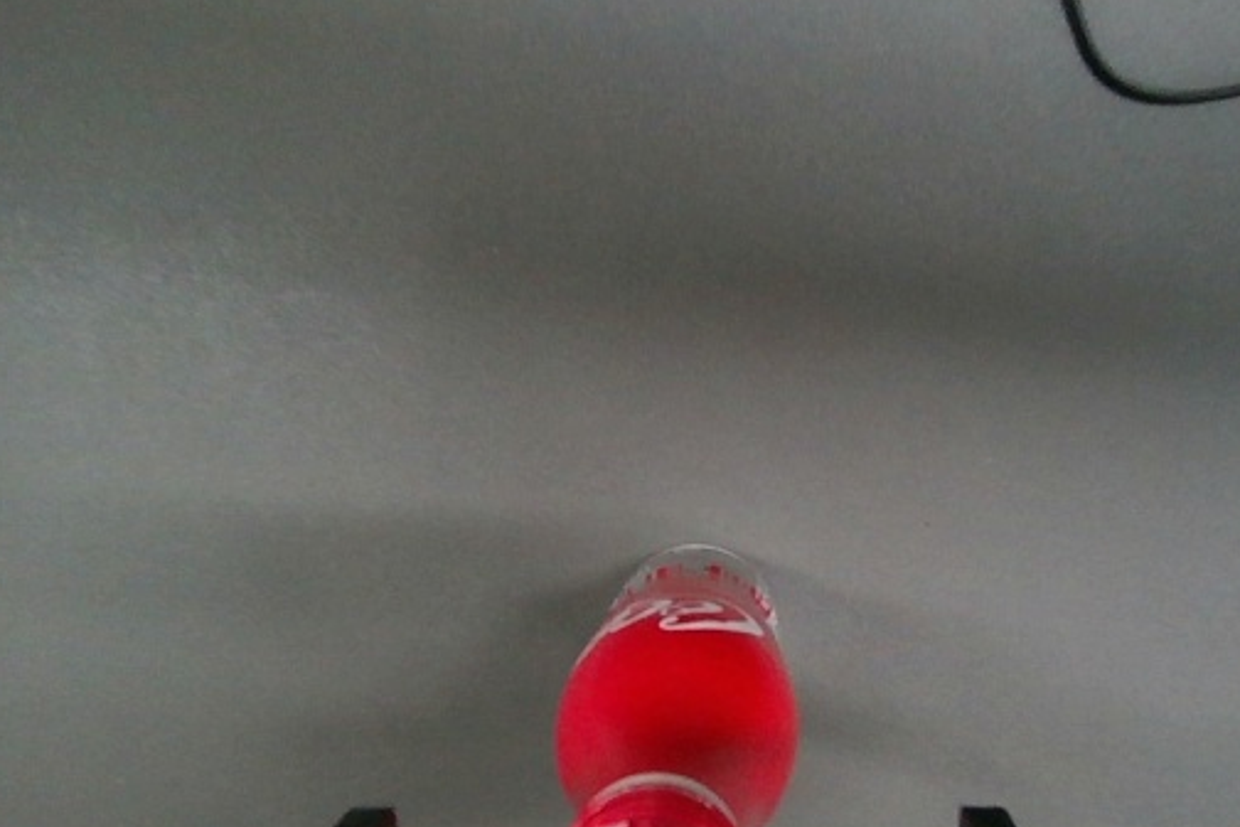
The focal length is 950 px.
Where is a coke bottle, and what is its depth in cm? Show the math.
Pixel: (680, 710)
Edge pixels: (563, 777), (786, 783)
Size in the image = sqrt((786 - 563)**2 + (783 - 777)**2) = 223 px
Real size ~ 4.1 cm
Depth = focal length * real size / size in the image = 950 * 4.1 / 223 = 17.5 cm
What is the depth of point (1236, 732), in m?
0.307
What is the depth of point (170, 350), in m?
0.293
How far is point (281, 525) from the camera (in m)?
0.297
